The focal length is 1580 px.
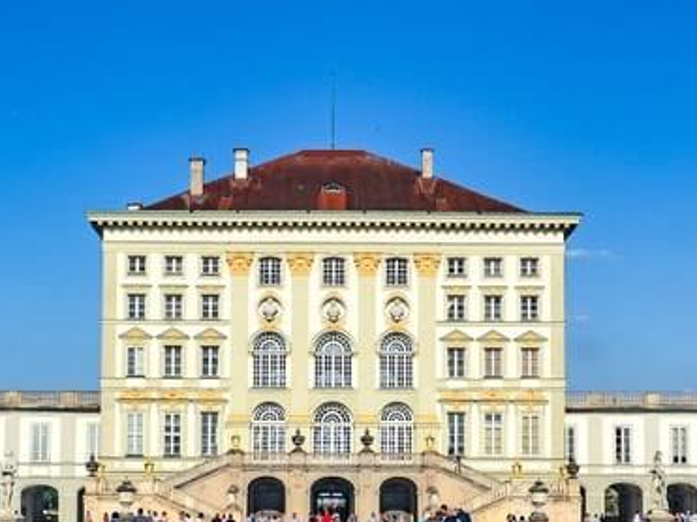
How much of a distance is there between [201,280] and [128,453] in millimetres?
9066

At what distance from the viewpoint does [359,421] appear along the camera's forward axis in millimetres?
75818

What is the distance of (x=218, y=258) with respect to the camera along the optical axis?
77003mm

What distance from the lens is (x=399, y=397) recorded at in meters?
76.4

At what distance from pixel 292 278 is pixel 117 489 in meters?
15.7

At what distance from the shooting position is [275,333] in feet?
251

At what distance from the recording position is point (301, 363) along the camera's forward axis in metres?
76.3

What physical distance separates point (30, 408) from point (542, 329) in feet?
83.3

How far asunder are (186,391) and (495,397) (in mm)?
14929

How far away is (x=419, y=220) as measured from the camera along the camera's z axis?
76.9 metres

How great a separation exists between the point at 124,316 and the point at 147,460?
7.41 m

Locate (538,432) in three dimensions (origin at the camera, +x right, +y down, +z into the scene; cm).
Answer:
(921, 836, 7663)

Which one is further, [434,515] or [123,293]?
[123,293]

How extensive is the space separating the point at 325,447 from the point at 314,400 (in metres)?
2.33

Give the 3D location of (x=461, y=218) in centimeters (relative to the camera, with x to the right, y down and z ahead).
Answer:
(545, -202, 7700)

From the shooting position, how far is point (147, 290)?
252ft

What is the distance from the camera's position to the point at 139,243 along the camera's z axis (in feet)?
253

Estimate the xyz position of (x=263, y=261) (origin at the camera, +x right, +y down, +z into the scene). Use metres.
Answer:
(-4.13, 0.06, 77.21)

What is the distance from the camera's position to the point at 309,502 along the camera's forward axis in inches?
2750
